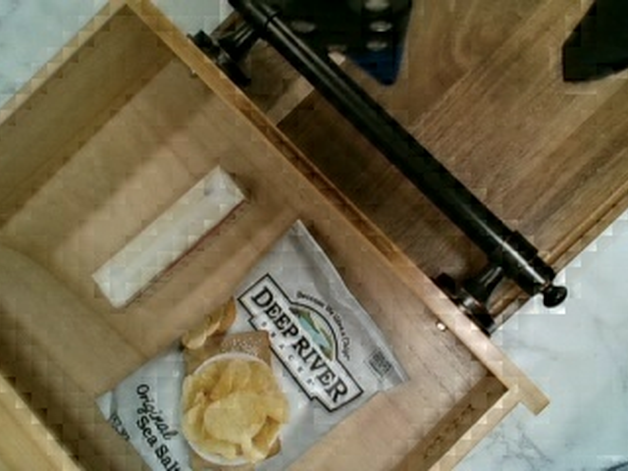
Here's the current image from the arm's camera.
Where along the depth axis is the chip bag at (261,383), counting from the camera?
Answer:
39.0 centimeters
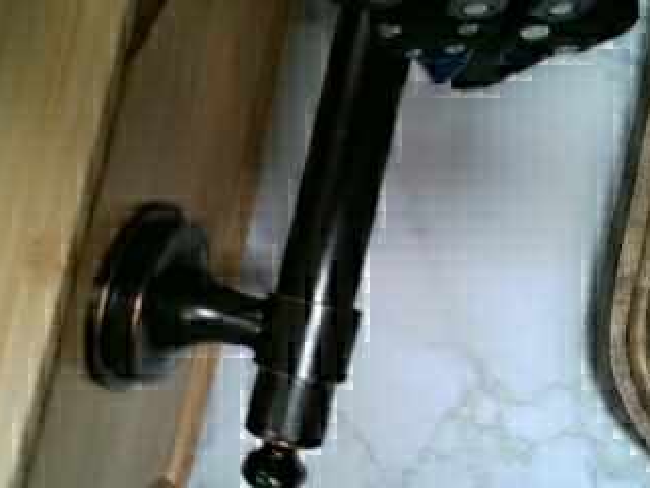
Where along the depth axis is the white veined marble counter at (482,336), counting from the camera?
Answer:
22.6 centimeters
